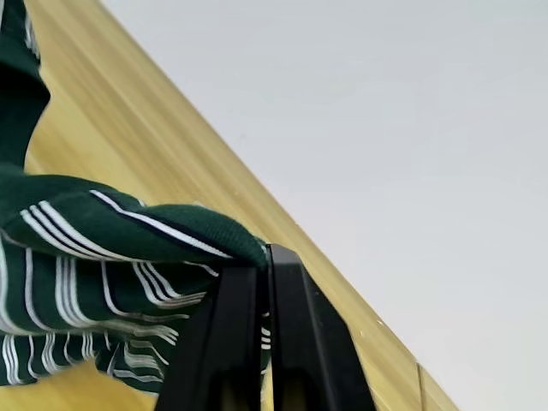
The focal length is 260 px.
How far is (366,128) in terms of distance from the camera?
47.1cm

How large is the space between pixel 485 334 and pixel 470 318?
0.041 meters

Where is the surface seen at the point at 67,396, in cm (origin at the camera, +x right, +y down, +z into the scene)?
(-17.1, 14.7, 21.4)

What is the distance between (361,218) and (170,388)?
0.519 meters

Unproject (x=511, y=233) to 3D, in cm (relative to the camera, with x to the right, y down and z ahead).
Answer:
(40.1, 2.1, 43.3)

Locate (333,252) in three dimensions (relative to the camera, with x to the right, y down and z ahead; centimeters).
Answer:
(13.7, 7.0, 57.6)

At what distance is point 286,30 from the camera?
47.1cm

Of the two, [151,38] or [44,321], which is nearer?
[44,321]

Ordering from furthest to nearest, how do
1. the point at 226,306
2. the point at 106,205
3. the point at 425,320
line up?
1. the point at 425,320
2. the point at 106,205
3. the point at 226,306

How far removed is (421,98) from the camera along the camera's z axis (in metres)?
0.426

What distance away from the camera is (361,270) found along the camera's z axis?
1.832 ft

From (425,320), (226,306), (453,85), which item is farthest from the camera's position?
(425,320)

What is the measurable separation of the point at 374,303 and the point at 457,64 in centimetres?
45.7

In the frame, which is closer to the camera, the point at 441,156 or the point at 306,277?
the point at 306,277

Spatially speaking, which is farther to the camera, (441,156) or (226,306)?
(441,156)

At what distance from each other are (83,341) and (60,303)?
142 mm

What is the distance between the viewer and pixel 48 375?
0.205 m

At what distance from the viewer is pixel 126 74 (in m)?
0.558

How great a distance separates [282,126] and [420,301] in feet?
1.485

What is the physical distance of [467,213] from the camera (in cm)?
44.8

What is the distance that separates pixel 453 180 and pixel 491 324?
0.286 m

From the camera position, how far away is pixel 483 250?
0.455 metres

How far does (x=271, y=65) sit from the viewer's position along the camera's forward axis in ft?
1.634
